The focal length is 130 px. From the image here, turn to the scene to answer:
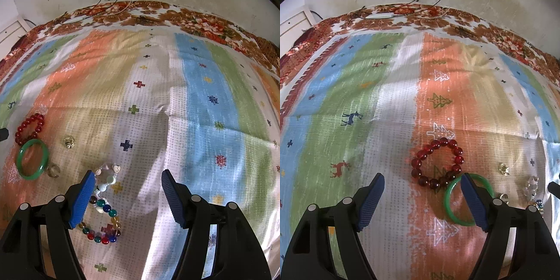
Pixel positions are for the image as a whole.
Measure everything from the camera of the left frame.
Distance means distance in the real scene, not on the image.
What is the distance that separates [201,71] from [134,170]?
256mm

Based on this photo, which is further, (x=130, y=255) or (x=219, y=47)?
(x=219, y=47)

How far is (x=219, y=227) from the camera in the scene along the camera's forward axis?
0.058 metres

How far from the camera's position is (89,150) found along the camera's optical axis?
6.83 inches

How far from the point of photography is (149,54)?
10.72 inches

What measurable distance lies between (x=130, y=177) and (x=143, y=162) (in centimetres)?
2.6

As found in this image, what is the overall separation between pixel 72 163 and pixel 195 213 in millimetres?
162

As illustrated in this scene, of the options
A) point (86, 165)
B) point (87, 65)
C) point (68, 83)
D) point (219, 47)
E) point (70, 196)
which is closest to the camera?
point (70, 196)

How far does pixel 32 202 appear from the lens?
13.4 cm

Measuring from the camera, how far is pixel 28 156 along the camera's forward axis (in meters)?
0.168

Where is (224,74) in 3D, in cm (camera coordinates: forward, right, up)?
(26.0, 22.4, 17.0)

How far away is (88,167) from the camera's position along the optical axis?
16.4 cm

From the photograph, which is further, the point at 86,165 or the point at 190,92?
the point at 190,92

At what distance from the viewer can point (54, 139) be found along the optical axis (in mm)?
181

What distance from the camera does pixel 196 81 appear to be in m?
0.230

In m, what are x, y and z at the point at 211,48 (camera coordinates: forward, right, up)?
(0.325, 0.252, 0.312)

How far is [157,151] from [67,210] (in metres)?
0.129
